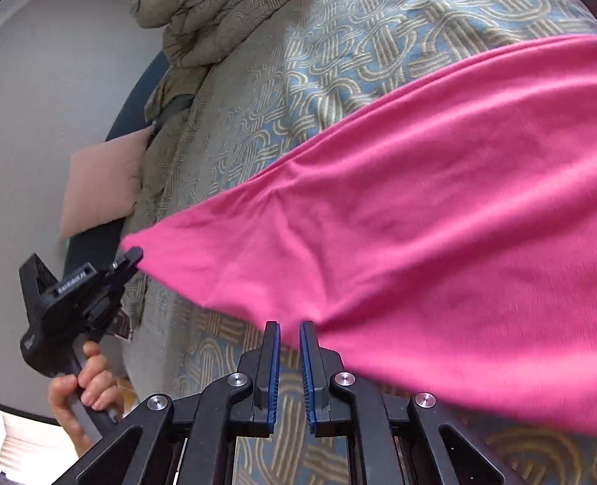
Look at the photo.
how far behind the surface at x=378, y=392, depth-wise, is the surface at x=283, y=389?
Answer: roughly 0.061 m
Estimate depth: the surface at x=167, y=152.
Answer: roughly 0.660 m
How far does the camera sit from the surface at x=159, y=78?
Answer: roughly 0.924 m
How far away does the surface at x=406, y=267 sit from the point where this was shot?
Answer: roughly 0.101 m
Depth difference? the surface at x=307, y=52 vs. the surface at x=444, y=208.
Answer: roughly 0.141 m
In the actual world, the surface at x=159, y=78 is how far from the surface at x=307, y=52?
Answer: roughly 1.101 m
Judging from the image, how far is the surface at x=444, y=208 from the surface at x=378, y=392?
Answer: roughly 0.077 m
